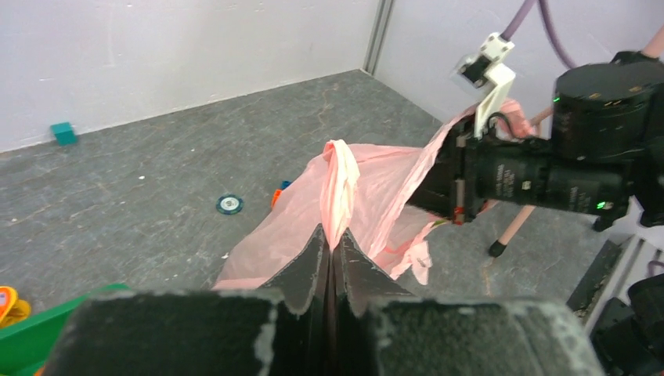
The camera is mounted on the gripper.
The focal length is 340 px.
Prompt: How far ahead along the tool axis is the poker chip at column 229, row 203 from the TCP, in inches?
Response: 9.3 inches.

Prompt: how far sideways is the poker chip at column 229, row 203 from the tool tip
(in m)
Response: It's 0.164 meters to the left.

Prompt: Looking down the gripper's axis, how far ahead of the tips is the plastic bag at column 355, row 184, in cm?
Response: About 0.5 centimeters along the axis.

